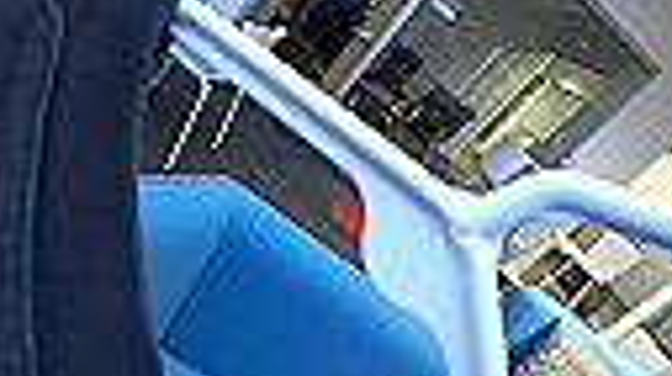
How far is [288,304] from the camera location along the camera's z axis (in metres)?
0.869

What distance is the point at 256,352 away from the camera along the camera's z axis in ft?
2.925

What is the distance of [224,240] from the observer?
0.840 m

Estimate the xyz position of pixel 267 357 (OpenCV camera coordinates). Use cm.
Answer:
(-13.1, 32.5, 89.4)

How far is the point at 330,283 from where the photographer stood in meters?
0.877

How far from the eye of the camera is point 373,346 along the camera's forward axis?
0.897 meters

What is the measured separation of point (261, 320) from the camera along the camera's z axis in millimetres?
876

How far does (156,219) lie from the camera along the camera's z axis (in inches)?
27.39

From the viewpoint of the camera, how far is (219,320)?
2.870ft

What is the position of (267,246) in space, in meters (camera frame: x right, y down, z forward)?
(-0.123, 0.105, 0.852)

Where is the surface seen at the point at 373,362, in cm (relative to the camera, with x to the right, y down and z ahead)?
(7.2, 34.0, 90.5)

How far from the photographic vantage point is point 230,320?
87.5 centimetres
